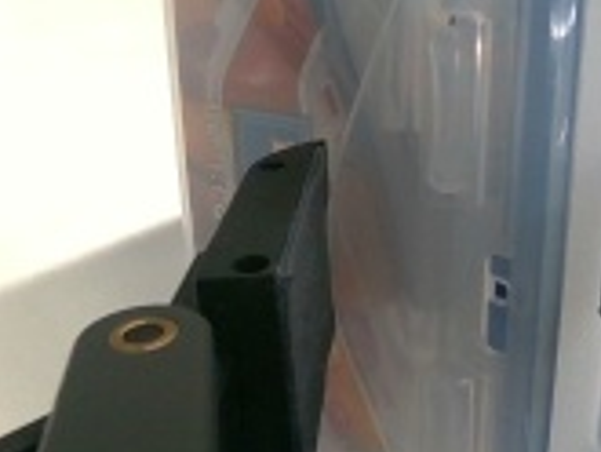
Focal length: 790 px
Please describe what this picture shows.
The picture is a blurry close-up of dark gripper parts beside a translucent plastic object with orange and blue colouring visible through it, against a pale background.

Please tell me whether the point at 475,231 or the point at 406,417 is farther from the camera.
point at 406,417

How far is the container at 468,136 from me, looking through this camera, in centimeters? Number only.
12

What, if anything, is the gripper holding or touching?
The gripper appears to be touching a translucent plastic object, although a firm grasp is not evident.

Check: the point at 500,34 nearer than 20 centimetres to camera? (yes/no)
yes

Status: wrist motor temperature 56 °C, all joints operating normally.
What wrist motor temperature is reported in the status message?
56 °C

